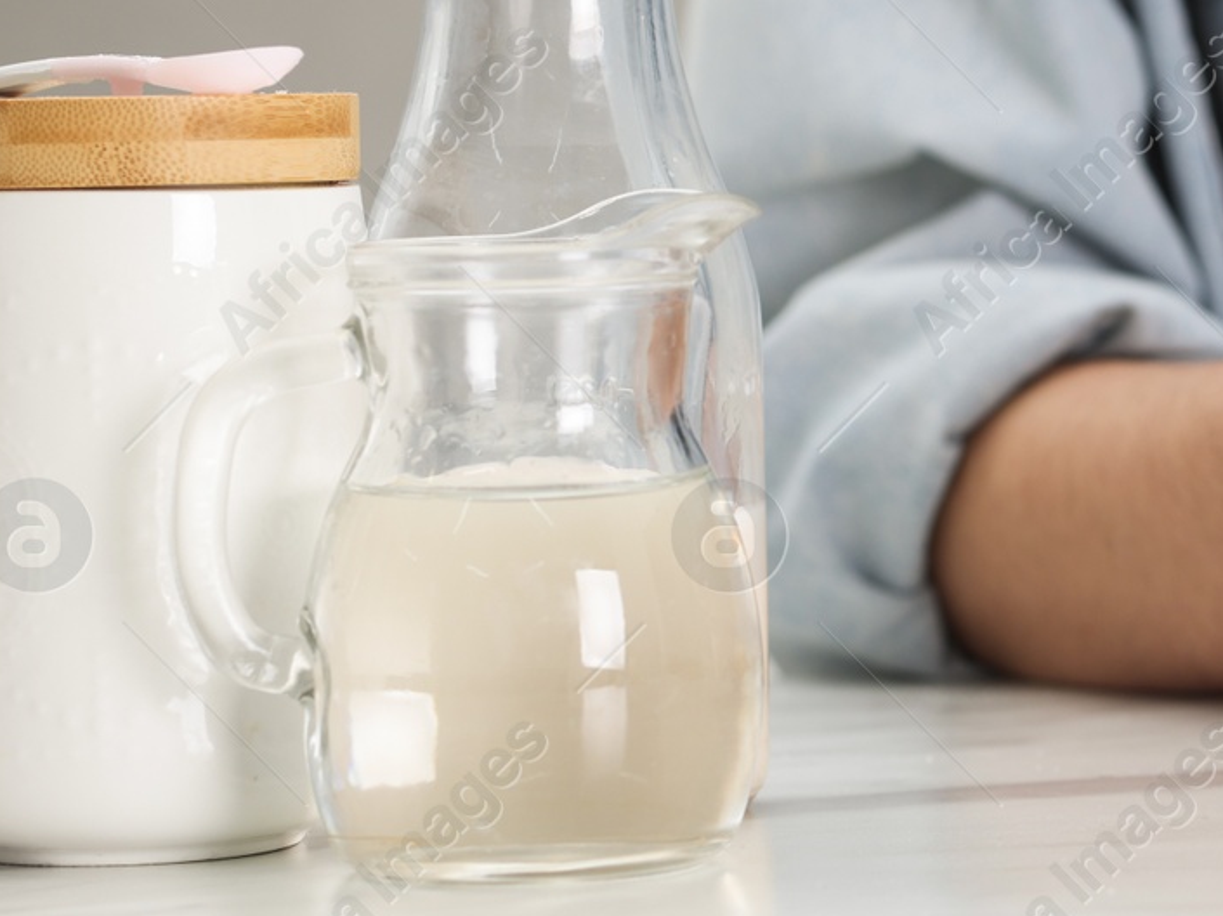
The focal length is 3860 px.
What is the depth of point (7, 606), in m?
0.782
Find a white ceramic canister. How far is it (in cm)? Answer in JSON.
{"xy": [85, 450], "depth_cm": 78.4}
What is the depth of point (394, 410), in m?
0.774
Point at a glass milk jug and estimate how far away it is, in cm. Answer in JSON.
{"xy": [509, 554], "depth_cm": 75.3}
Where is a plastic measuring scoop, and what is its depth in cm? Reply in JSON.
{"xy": [68, 70], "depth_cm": 79.9}
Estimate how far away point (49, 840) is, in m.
0.801
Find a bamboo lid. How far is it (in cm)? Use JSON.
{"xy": [118, 139], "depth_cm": 78.1}
